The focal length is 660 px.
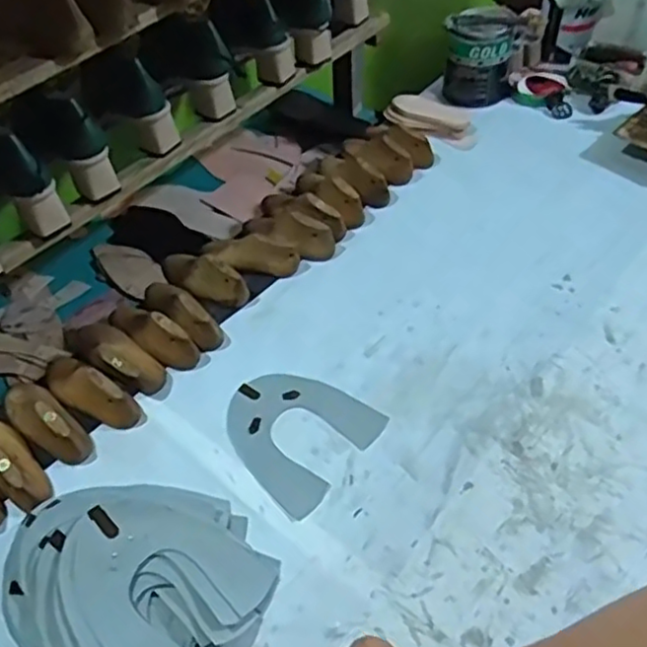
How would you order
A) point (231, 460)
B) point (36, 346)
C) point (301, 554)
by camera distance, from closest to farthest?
point (301, 554) → point (231, 460) → point (36, 346)

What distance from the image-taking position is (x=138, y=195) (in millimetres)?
1244

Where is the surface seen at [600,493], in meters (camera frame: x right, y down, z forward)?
(0.284, 0.175, 0.682)

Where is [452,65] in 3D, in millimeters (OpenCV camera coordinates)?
(223, -446, 1148)

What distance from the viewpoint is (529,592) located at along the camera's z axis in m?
0.624

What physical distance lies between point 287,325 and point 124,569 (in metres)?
0.354

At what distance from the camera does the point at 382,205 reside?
99.2 cm

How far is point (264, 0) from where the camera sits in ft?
3.225

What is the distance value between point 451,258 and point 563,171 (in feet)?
0.950

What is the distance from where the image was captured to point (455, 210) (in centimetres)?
100.2

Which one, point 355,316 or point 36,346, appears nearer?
point 355,316

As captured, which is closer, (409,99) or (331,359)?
(331,359)

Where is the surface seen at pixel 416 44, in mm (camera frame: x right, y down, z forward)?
(255, -763, 1820)

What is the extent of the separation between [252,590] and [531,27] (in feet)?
3.536

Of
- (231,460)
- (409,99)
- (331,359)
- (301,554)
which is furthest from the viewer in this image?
(409,99)

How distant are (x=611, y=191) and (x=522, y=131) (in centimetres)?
19.4

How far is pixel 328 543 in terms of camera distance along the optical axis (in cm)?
66.5

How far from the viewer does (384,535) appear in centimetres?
66.9

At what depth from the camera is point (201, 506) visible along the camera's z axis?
2.218 ft

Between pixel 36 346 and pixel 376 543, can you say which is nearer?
pixel 376 543

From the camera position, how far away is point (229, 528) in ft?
2.202

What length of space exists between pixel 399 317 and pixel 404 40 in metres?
1.245

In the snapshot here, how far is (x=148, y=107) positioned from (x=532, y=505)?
2.286 ft
